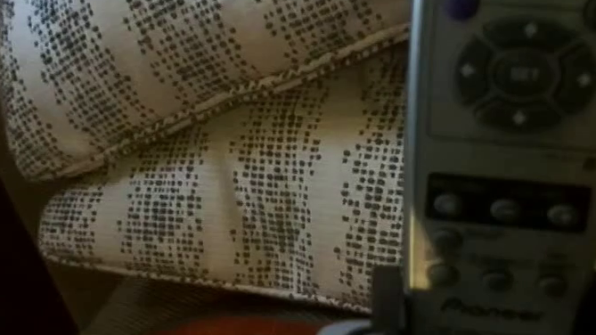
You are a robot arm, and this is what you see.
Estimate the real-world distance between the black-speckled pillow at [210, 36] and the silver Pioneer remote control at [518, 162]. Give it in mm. It's about 450 mm.
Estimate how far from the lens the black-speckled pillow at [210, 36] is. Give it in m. 0.553 m.
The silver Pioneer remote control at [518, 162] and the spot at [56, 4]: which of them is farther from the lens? The spot at [56, 4] sits farther back.
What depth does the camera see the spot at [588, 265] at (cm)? Close to 13.6 cm.
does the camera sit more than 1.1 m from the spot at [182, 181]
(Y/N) N.
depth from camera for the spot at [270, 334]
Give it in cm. It's about 53.8 cm away.
